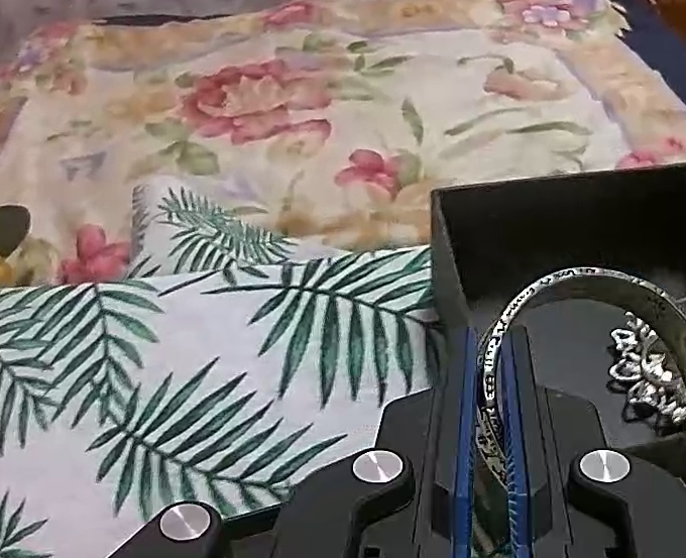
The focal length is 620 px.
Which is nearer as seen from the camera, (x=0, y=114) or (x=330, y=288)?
(x=330, y=288)

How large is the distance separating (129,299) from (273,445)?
11.2 cm

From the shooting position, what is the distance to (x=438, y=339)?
10.43 inches

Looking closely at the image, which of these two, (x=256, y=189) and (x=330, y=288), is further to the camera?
(x=256, y=189)

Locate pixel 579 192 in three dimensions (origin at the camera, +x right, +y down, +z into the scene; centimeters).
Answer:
(9.9, -3.6, 24.6)

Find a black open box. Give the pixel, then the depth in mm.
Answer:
(572, 209), 251 mm

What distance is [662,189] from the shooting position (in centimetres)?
24.6

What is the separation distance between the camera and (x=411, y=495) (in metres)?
0.082

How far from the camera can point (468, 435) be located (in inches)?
3.57

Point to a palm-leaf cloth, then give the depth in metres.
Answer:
[138, 392], 0.261 metres

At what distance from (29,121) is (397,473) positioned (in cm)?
108.0

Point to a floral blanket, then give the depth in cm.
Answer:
[329, 109], 96.7 cm

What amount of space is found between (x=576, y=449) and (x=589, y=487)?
1.1 centimetres

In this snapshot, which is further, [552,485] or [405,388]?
[405,388]

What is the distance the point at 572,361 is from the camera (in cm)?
24.2

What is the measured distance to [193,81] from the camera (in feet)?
3.561

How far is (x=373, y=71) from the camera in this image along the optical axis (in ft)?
3.453

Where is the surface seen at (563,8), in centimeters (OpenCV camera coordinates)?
(46.6, -58.9, 119.8)

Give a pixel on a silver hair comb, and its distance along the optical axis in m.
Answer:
(651, 372), 0.225 m

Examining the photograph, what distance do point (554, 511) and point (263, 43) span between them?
3.967ft

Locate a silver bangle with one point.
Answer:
(590, 302)

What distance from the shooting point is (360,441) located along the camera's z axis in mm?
235
